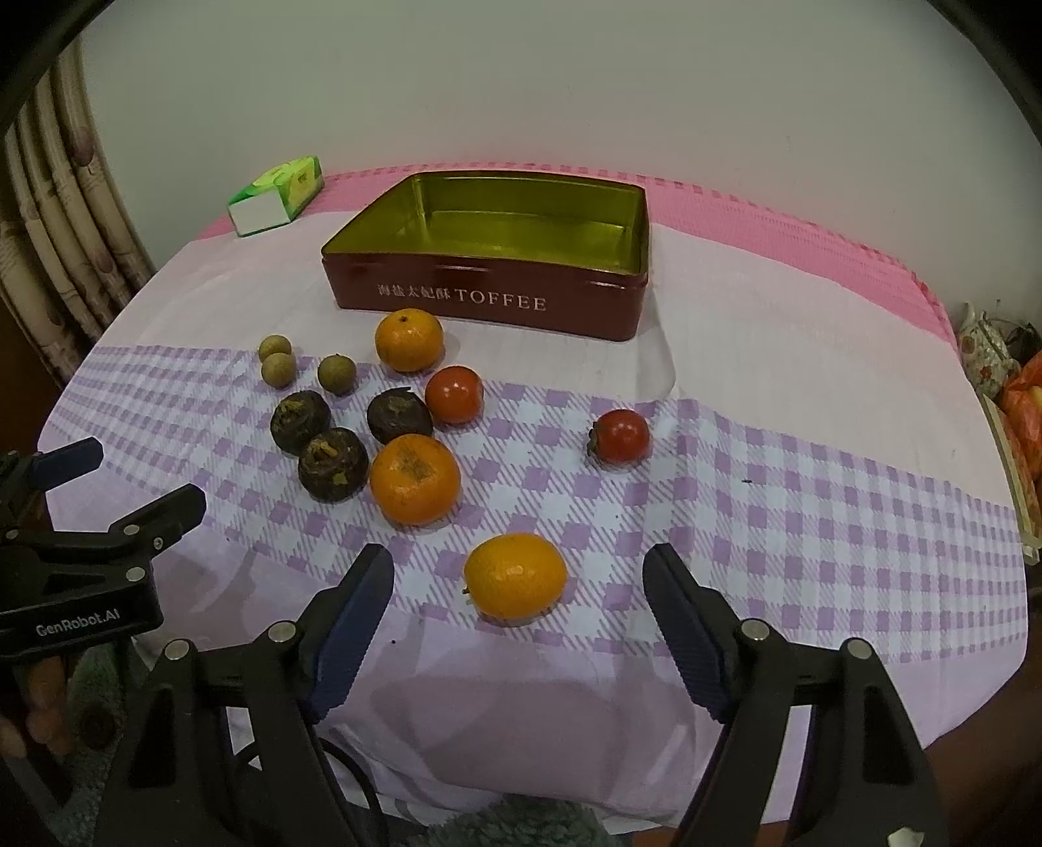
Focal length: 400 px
Knock the dark fruit located at (334,460) into the small orange citrus fruit located at (515,574): which way does the small orange citrus fruit located at (515,574) go on camera, left or right?
=> right
If the arm must approach the small orange citrus fruit located at (515,574) from the side without crossing over the dark fruit located at (334,460) in the image, should it come from the left or right?
=> right
